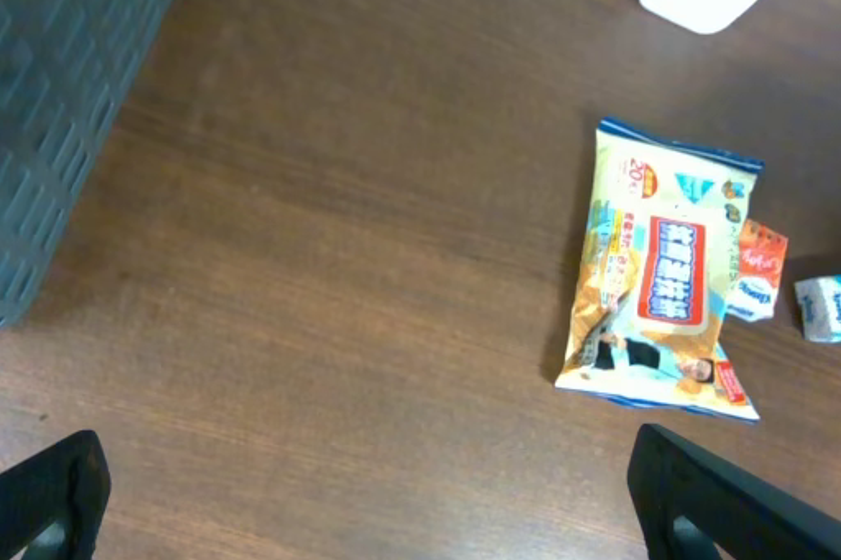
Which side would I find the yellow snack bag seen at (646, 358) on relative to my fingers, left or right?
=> right
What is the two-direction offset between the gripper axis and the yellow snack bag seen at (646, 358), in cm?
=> right by 19.8 / down by 15.4
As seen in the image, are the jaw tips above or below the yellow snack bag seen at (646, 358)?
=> below
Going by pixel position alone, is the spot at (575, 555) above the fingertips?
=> no
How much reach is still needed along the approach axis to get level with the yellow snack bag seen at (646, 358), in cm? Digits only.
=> 24.4
